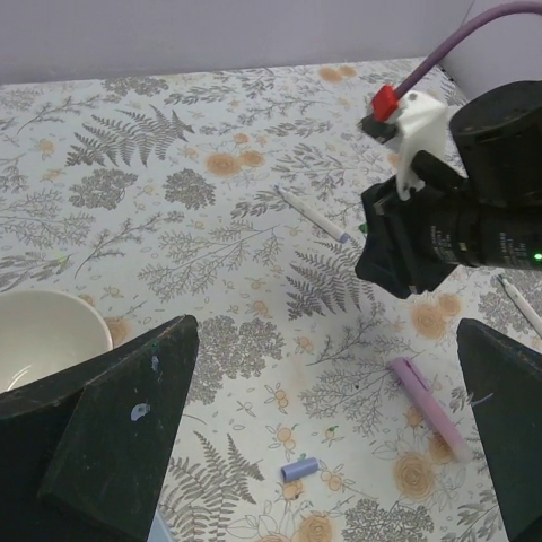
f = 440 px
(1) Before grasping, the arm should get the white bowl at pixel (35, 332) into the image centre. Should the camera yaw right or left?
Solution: Left.
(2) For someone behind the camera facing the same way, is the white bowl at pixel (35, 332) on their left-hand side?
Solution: Yes.
